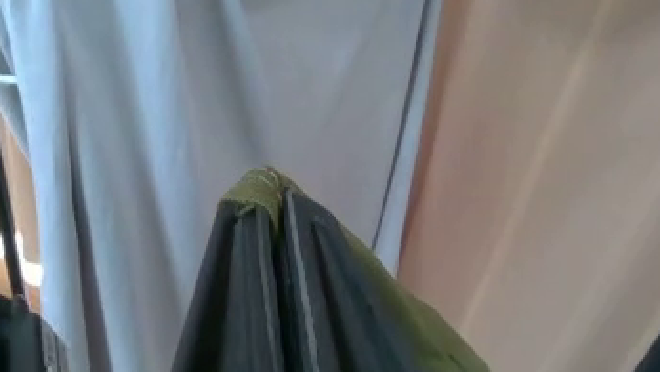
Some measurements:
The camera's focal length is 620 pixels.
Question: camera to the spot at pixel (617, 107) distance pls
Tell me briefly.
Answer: Approximately 663mm.

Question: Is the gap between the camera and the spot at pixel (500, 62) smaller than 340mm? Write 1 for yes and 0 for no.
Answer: 0

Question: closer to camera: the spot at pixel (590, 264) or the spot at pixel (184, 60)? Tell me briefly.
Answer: the spot at pixel (184, 60)

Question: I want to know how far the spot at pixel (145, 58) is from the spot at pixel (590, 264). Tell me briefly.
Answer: I get 577mm.

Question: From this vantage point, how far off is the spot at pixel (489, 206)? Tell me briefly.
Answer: 772mm from the camera.

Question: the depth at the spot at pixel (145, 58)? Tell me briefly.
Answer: Roughly 372mm.

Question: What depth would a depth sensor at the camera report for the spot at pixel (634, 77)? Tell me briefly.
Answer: Somewhere near 645mm.

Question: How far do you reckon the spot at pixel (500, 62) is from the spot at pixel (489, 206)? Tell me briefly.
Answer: Just about 175mm.

